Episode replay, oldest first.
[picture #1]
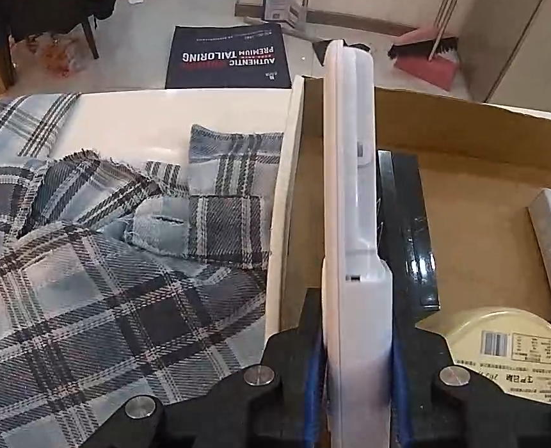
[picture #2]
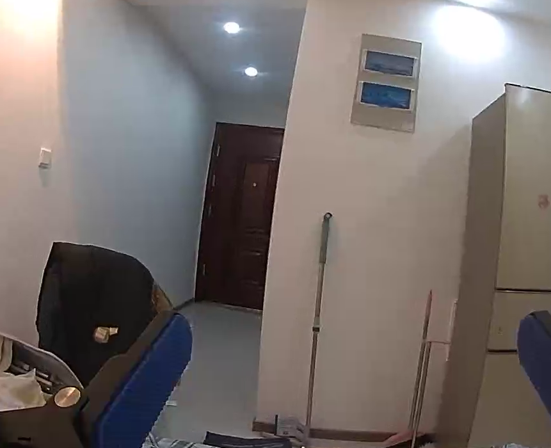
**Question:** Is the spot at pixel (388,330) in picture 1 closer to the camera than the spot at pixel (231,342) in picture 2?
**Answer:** yes

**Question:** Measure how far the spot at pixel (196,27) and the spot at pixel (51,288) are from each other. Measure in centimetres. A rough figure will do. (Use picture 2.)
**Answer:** 220 cm

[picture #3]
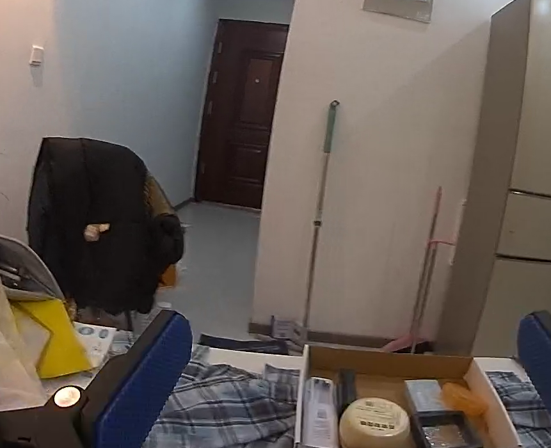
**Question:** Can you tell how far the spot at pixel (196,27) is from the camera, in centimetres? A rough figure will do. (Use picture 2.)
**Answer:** 273 cm

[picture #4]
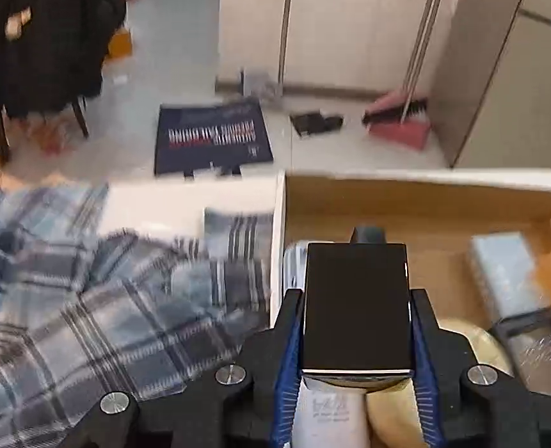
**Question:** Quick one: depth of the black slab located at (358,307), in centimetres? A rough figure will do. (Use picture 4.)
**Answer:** 10 cm

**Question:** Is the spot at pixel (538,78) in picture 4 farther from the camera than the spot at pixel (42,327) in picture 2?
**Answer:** no

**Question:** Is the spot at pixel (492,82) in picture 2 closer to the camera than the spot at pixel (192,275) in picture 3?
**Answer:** yes

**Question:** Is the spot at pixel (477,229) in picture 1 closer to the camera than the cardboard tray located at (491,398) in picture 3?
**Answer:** yes

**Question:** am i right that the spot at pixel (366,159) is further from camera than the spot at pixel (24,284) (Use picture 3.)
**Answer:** yes

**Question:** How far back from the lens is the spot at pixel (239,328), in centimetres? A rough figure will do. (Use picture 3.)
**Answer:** 201 cm

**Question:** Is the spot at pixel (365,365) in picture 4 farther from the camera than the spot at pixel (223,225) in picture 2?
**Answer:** no

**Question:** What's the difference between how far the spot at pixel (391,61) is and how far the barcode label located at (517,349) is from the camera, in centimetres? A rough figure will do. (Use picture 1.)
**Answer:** 126 cm

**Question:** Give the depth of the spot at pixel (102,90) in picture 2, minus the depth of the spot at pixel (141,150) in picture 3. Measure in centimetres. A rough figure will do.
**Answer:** -85 cm

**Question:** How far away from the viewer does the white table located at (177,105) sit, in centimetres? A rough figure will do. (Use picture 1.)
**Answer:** 22 cm

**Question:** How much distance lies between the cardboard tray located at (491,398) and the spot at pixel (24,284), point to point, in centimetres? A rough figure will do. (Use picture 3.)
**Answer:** 66 cm

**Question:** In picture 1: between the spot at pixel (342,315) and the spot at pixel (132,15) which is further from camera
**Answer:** the spot at pixel (132,15)

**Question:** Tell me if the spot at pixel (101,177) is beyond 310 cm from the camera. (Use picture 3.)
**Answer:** no

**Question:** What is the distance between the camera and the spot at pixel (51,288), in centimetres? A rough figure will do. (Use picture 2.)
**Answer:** 141 cm

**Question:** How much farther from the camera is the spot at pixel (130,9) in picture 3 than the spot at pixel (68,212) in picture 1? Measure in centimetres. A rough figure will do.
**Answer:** 218 cm

